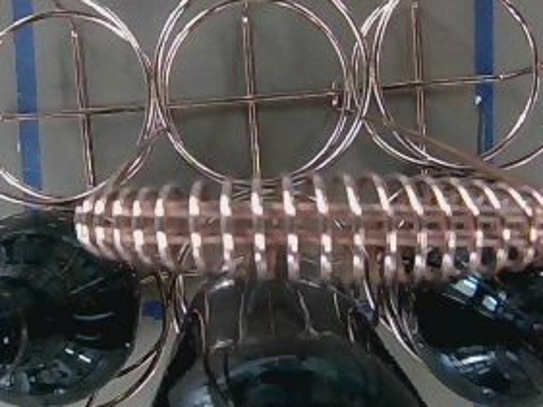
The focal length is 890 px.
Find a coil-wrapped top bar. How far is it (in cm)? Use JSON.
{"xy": [375, 230], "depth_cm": 15.4}
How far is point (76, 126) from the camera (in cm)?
46.7
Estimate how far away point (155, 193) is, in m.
0.16
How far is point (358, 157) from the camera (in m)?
0.47
